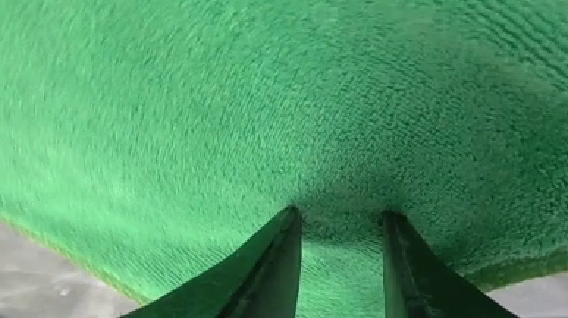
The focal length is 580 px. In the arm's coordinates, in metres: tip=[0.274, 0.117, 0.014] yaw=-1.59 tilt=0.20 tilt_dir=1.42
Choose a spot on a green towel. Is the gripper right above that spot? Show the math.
Green towel: pixel (175, 21)
Going straight down, the gripper lands at: (340, 222)
Error right in the image ≈ -0.032 m
Error up in the image ≈ 0.056 m
Image right, in the arm's axes = (cos(yaw), sin(yaw)) = (cos(-1.59), sin(-1.59)) = (-0.019, -1.000)
Image up, in the arm's axes = (-sin(yaw), cos(yaw)) = (1.000, -0.019)
Move = error right · image right + error up · image up = -0.032 · (-0.019, -1.000) + 0.056 · (1.000, -0.019) = (0.057, 0.031) m
Target = tip + move = (0.274, 0.117) + (0.057, 0.031) = (0.331, 0.148) m
Distance to move = √(0.057² + 0.031²) = 0.065 m
Lined up (within 0.02 m)? 0.065 ≥ 0.02, so no
